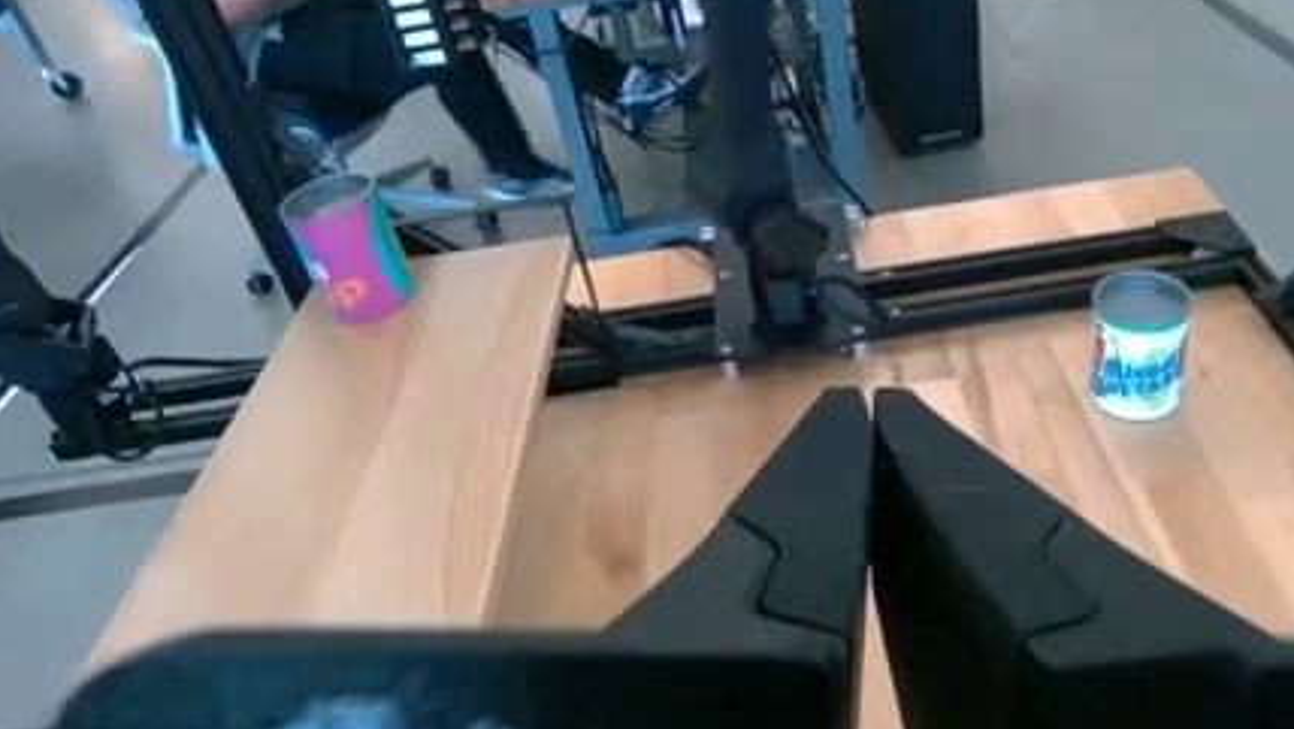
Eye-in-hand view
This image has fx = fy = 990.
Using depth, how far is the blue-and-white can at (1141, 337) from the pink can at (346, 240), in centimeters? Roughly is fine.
53
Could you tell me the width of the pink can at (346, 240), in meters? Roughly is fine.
0.06
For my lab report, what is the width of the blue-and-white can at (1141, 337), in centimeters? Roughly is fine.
6
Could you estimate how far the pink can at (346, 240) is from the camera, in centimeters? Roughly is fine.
64
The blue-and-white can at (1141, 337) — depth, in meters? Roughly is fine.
0.65
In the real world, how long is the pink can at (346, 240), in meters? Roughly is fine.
0.11
